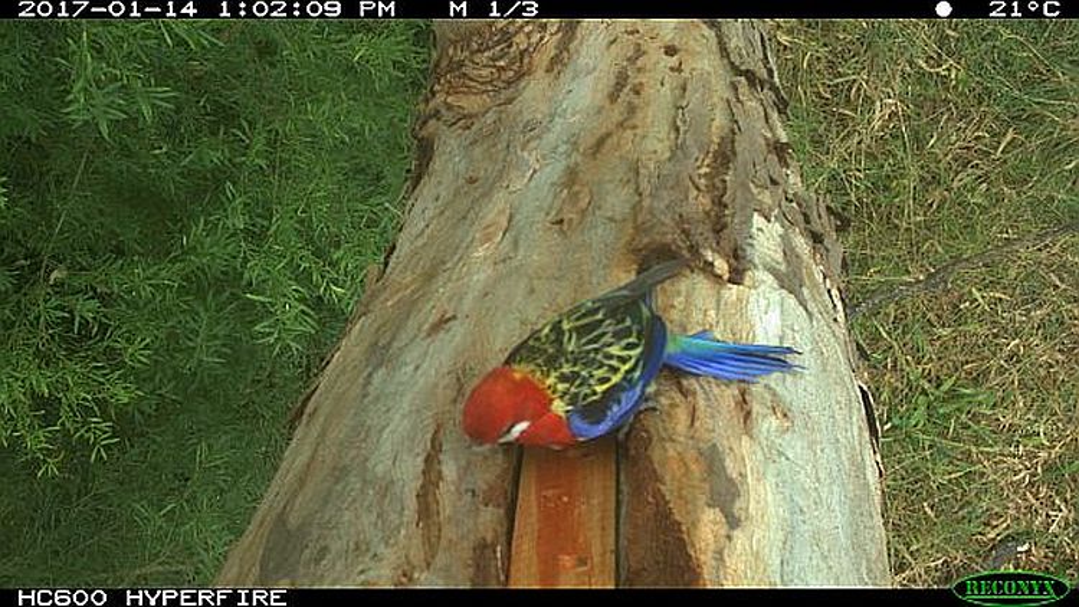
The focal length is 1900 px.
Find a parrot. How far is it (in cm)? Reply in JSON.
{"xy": [600, 368], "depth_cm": 145.6}
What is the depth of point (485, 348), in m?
1.595
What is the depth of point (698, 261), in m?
1.648
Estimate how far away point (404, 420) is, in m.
1.547
